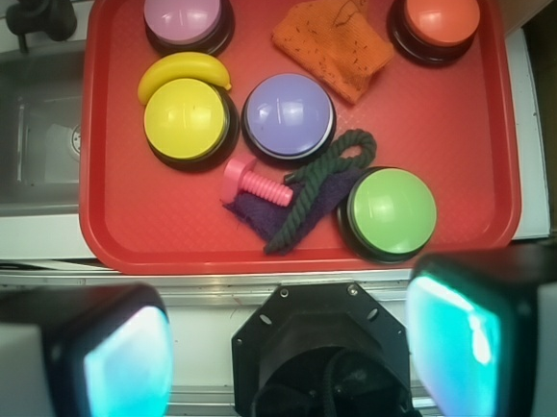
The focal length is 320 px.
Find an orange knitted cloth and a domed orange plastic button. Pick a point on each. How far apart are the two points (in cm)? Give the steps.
Orange knitted cloth: pixel (325, 35), depth ≈ 28.8 cm
Domed orange plastic button: pixel (443, 13), depth ≈ 27.9 cm
Difference in the image plane ≈ 11.0 cm
Depth difference = 28.8 − 27.9 = 0.9 cm
Distance = √(difference in the image plane² + depth difference²) = √(11.0² + 0.9²) = 11.0 cm
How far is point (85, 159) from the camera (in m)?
0.28
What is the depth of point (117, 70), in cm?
30.5
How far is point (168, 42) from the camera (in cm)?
28.7
